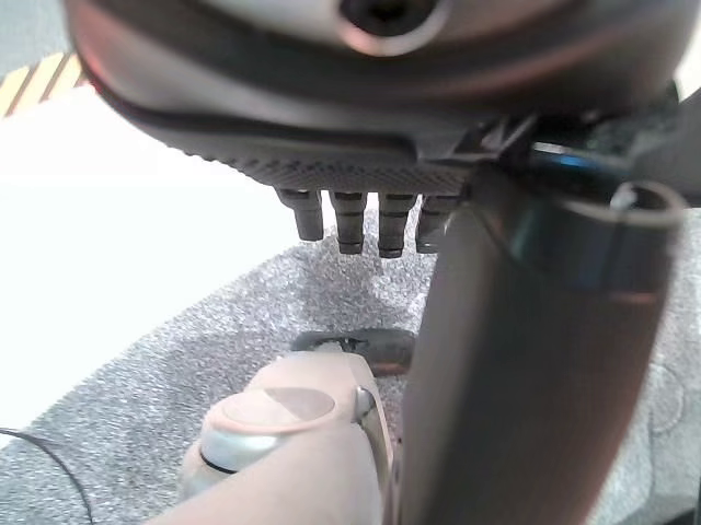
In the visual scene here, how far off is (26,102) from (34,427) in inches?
19.57

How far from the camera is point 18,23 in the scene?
0.54 m

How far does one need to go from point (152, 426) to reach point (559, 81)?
1.871 feet

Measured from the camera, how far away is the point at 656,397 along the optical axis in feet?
1.71

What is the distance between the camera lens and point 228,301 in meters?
0.49

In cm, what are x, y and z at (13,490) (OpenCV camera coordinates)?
(-46.8, 28.5, 42.7)

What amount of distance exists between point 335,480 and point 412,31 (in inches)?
6.19

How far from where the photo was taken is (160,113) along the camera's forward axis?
0.06 metres

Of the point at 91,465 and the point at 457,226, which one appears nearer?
the point at 457,226

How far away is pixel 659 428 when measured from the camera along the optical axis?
1.690ft

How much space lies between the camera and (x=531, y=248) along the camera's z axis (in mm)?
49

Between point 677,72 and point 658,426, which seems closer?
point 677,72

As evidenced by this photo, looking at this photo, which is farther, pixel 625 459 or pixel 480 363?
pixel 625 459

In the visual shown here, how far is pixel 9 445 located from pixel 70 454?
85mm

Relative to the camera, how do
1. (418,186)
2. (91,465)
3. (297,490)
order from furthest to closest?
1. (91,465)
2. (297,490)
3. (418,186)

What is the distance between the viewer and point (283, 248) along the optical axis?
1.693 ft

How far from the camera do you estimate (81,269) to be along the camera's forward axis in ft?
1.59

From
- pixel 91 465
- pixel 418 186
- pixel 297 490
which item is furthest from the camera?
pixel 91 465

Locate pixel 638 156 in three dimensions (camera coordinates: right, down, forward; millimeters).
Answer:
(51, -22, 62)

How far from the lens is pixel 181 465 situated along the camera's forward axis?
17.86 inches

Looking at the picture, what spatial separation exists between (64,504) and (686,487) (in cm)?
90.2

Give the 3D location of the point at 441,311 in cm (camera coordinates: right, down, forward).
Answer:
(1.4, 0.6, 6.1)

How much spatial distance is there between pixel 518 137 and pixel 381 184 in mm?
35
